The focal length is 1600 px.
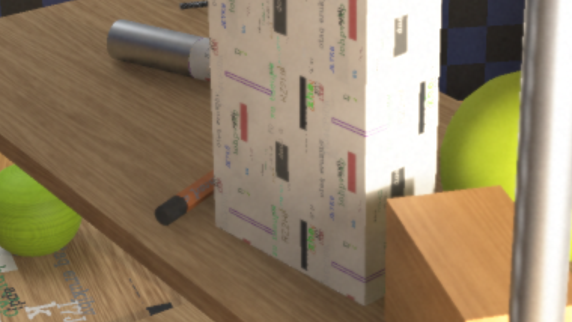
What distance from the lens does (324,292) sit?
2.016ft

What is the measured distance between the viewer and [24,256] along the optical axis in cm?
110.5

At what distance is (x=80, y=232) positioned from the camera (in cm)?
114.9

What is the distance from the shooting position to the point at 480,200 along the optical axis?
0.57m

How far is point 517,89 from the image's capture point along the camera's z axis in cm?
60.8

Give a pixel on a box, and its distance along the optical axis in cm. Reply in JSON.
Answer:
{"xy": [321, 38], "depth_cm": 57.5}

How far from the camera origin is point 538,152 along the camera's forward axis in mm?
421

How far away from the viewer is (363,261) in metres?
0.60

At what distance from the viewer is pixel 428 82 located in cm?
58.7

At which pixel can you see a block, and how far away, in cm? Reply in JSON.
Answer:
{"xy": [468, 310], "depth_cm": 50.5}

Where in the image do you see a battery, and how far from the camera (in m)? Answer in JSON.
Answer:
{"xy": [160, 48], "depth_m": 0.800}
